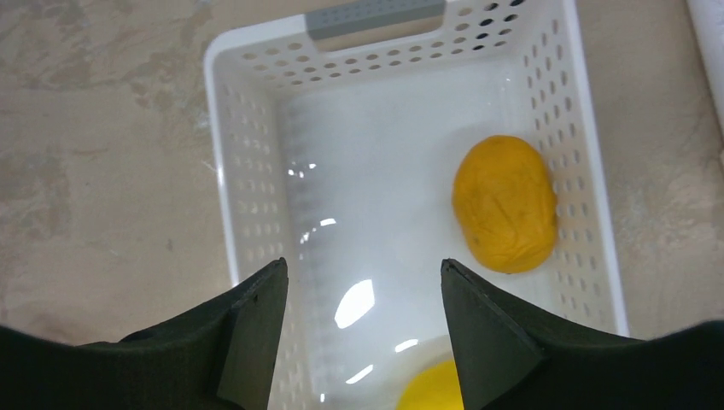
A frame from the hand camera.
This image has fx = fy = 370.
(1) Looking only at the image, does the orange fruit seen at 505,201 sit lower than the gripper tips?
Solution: No
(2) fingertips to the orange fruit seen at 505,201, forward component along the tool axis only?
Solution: 0.070 m
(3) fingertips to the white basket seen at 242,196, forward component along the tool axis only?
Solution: 0.082 m
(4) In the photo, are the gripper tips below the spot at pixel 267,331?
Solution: No
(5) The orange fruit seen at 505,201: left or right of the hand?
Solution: Right
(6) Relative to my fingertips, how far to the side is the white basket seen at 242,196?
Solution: 0.076 m to the left
